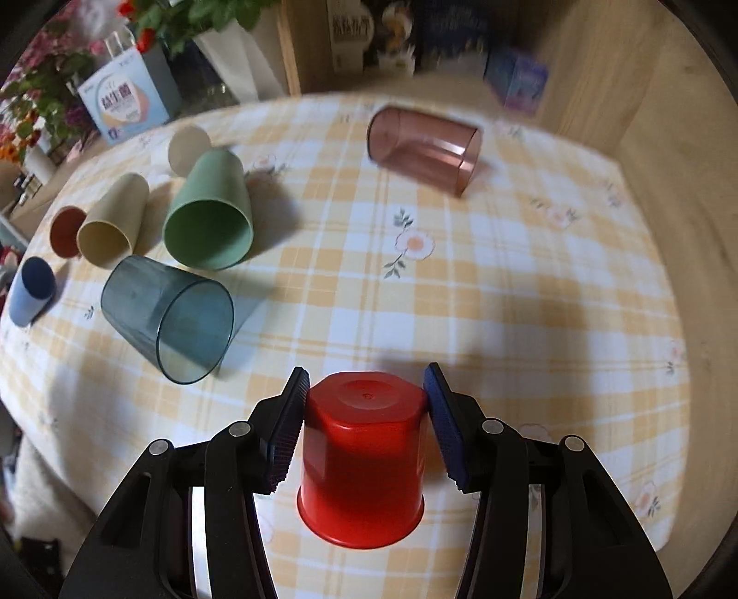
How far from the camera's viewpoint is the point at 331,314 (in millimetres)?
193

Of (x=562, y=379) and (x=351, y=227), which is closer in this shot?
(x=562, y=379)

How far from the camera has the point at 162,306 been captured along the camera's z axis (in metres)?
0.125

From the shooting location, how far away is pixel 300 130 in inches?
11.70

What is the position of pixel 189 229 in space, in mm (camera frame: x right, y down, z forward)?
(-143, -63, 196)

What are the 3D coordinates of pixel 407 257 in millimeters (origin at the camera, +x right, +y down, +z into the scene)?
(32, -37, 212)

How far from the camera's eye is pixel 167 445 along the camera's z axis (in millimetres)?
62

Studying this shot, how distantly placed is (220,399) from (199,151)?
0.908ft

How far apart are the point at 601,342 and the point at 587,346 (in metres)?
0.020

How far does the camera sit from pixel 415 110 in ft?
0.682

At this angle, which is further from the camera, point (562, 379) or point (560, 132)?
point (560, 132)

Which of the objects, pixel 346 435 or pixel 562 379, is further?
pixel 562 379

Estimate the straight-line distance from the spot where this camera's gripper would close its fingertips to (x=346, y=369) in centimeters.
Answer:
5.0

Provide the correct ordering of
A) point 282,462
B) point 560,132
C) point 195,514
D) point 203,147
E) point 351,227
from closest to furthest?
point 282,462 < point 195,514 < point 351,227 < point 203,147 < point 560,132

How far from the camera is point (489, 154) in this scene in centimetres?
27.3

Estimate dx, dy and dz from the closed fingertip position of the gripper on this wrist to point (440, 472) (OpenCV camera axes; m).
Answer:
(0.045, 0.063, 0.017)

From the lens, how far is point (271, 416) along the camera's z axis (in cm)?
8.1

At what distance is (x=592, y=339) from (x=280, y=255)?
0.266m

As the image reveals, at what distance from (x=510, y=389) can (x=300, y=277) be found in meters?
0.168

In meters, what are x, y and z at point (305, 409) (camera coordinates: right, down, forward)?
(-0.022, 0.039, 0.102)

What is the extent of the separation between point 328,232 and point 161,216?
202 mm

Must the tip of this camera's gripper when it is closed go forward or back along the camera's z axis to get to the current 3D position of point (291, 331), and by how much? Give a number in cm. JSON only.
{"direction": "forward", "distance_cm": 6.0}

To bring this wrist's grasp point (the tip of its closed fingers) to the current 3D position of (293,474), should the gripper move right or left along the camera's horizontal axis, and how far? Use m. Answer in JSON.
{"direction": "left", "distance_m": 0.044}

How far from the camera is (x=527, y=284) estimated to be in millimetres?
200

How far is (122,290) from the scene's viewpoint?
0.136 m

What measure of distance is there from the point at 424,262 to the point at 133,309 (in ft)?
0.669

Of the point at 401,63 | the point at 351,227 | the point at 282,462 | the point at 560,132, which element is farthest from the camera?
the point at 401,63
